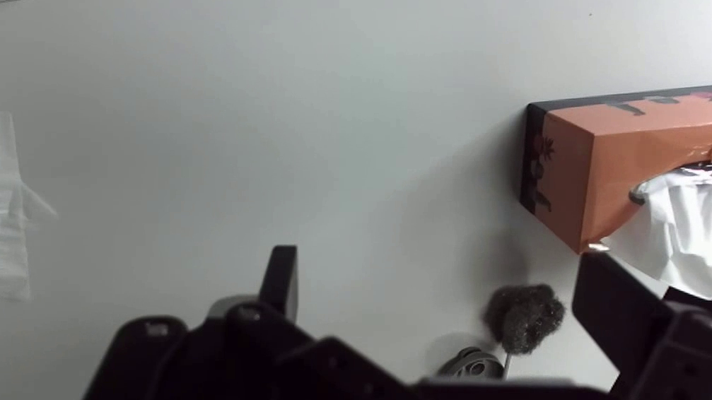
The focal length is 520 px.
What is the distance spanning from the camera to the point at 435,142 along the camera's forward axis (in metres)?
0.558

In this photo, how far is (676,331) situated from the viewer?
0.114 m

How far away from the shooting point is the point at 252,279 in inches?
23.20

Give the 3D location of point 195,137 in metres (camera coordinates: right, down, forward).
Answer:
(-0.161, -0.063, 0.516)

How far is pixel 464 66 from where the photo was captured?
530 mm

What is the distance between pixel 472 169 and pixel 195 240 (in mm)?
314

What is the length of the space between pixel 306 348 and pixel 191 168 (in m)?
0.464

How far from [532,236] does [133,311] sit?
47.1cm

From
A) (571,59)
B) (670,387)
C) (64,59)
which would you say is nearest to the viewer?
(670,387)

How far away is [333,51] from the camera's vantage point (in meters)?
0.504

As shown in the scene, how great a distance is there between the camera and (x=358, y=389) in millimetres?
85

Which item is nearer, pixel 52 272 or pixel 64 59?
pixel 64 59

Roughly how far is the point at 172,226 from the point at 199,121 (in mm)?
120

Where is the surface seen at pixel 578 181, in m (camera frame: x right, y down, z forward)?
(0.201, -0.017, 0.476)

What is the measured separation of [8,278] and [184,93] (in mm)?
276

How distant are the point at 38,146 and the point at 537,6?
0.505 m

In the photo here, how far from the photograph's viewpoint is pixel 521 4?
0.515 m

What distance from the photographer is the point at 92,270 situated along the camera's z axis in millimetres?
554

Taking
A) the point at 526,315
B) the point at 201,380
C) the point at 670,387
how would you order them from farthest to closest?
1. the point at 526,315
2. the point at 201,380
3. the point at 670,387

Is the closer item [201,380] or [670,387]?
[670,387]

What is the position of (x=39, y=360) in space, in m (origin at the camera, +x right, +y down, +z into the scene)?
(-0.366, 0.185, 0.587)

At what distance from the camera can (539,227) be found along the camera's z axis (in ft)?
2.034

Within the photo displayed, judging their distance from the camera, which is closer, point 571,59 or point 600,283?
point 600,283
